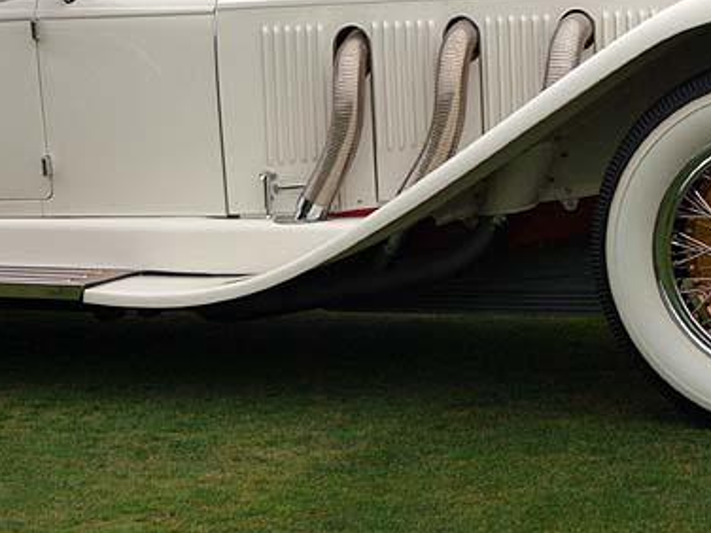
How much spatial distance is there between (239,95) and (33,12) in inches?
27.6

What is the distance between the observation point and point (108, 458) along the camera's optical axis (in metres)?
4.47

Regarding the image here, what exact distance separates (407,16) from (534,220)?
0.70 meters

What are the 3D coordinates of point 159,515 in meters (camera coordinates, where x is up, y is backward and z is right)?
(-0.55, -3.96, -0.44)

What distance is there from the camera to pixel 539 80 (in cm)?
494

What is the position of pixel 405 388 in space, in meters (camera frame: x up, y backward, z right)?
(-0.36, -5.19, 0.15)

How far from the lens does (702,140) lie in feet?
14.4

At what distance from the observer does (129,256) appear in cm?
521

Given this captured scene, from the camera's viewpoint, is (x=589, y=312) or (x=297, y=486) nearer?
(x=297, y=486)

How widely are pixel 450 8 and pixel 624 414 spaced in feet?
4.12

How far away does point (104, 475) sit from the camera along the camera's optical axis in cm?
431

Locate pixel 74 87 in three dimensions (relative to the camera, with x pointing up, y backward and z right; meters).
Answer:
(0.54, -5.28, -0.85)

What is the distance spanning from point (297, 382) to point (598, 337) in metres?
1.14

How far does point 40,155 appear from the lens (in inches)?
210

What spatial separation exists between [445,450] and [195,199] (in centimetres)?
125

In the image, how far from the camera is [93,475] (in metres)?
4.31

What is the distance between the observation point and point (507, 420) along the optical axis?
4.69 metres

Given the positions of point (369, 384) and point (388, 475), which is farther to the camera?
point (369, 384)

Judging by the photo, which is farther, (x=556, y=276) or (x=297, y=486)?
(x=556, y=276)

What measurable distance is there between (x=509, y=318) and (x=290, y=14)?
1.72 m

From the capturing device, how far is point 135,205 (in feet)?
17.2
